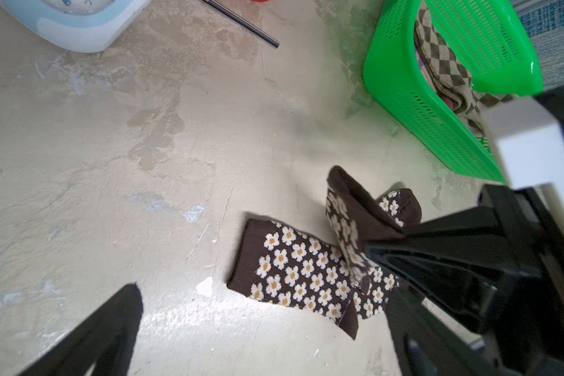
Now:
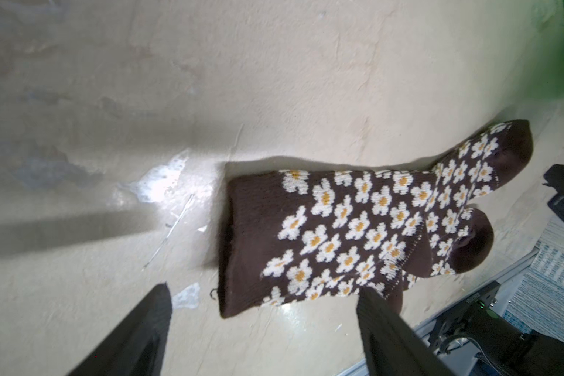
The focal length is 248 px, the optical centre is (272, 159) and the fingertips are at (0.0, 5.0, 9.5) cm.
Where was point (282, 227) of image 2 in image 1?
[266, 240]
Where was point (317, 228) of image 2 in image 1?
[282, 250]
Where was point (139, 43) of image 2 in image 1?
[193, 156]
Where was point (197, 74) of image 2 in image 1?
[213, 166]
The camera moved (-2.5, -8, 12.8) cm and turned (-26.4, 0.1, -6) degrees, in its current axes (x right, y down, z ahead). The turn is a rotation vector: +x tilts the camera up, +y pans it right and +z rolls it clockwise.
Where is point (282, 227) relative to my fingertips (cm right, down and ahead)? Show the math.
Match in image 1: (266, 240)
Lens distortion: small
Corrected for the turn = (266, 240) rotated by (26.4, -0.1, 6) degrees = (264, 122)
Disparity in y = 122 - 227 = -105 px
Pixels from centre = 122 - 159 = -37 px
Depth = (focal length × move down - pixels from centre × move ahead) / disparity = (248 × (-8) - (-37) × 12.8) / (-105) = (-1984 - (-473.6)) / (-105) = -1510.4 / (-105) = 14.4 cm
Right of the camera ≈ 0.6 cm
Down from the camera ≈ 3.7 cm
From the fingertips = (right, down, depth) - fingertips = (0.6, 3.7, 14.4) - (0.0, 5.0, 9.5) = (0.6, -1.3, 4.9) cm
Between the fingers? no
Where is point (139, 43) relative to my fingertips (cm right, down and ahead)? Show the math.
Match in image 1: (193, 156)
Lens distortion: small
Corrected for the turn = (193, 156) rotated by (26.4, -0.1, 6) degrees = (189, 22)
Disparity in x = 189 - 139 = 50 px
Pixels from centre = 189 - 272 = -83 px
Depth = (focal length × move right - pixels from centre × move ahead) / disparity = (248 × (-2.5) - (-83) × 12.8) / 50 = (-620 - (-1062.4)) / 50 = 442.4 / 50 = 8.8 cm
Right of the camera ≈ -4.7 cm
Down from the camera ≈ -3.9 cm
From the fingertips = (right, down, depth) - fingertips = (-4.7, -3.9, 8.8) - (0.0, 5.0, 9.5) = (-4.7, -8.9, -0.7) cm
Between the fingers? no
